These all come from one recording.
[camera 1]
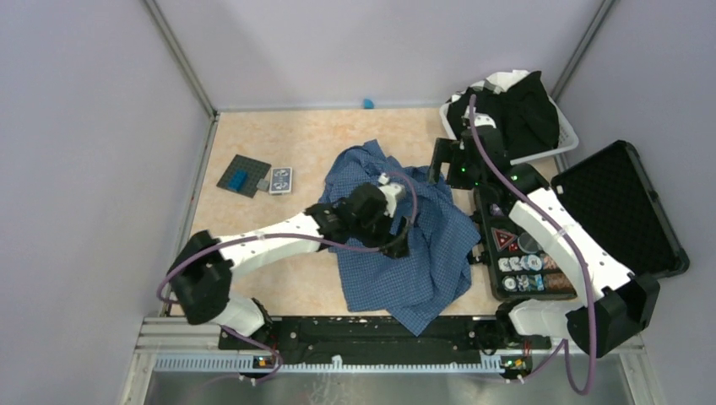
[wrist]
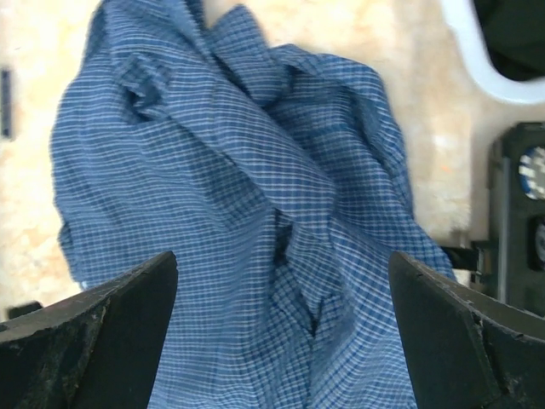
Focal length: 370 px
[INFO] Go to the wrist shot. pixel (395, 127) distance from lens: 313 millimeters.
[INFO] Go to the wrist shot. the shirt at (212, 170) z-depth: 367 millimeters.
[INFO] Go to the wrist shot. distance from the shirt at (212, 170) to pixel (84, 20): 254 millimeters.
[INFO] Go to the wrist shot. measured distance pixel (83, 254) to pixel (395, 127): 376 millimeters.
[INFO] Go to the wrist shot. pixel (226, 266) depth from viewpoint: 390 millimeters.
